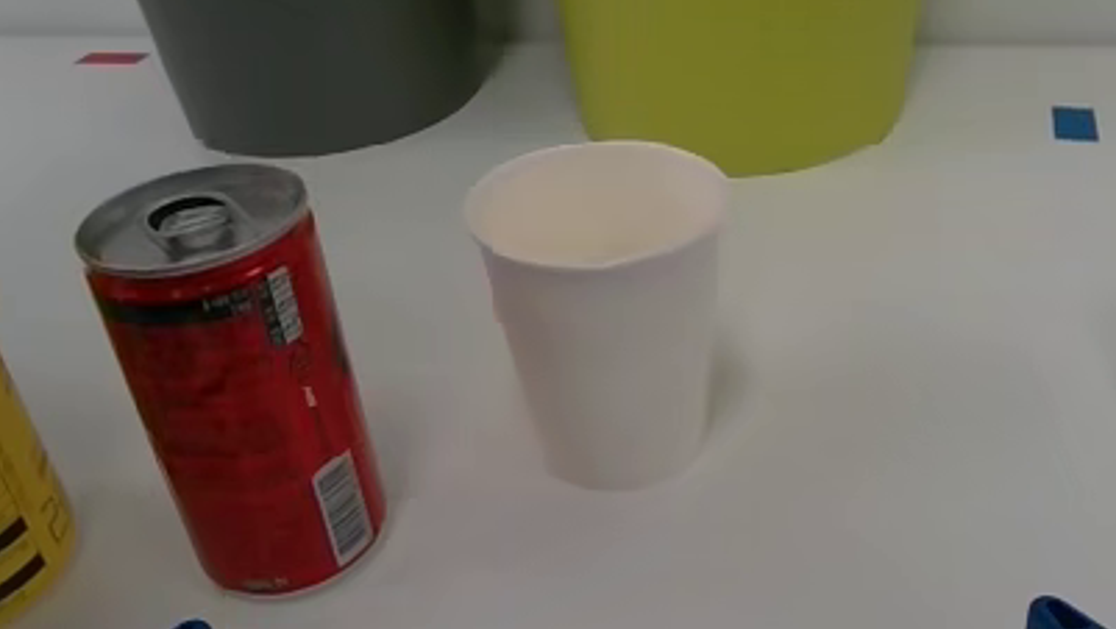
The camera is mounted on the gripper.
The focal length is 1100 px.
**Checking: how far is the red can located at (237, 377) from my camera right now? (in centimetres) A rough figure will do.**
25 centimetres

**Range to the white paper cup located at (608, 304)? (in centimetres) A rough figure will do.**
27 centimetres

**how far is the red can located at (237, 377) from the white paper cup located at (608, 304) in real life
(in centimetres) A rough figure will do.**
9 centimetres

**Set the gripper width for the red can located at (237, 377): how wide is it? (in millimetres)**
50 millimetres

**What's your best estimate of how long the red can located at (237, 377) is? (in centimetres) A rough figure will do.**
11 centimetres

